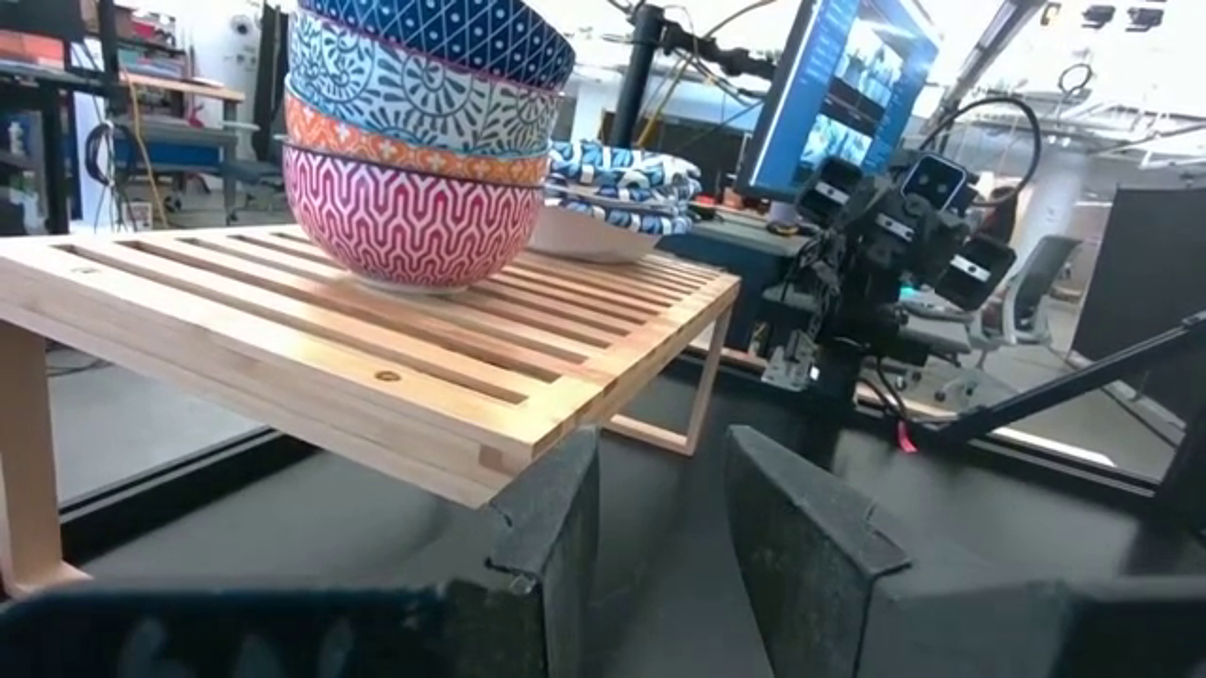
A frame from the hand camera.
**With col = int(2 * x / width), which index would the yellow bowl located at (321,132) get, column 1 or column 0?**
Column 0.

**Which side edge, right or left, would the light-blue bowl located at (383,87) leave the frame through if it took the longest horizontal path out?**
Right.

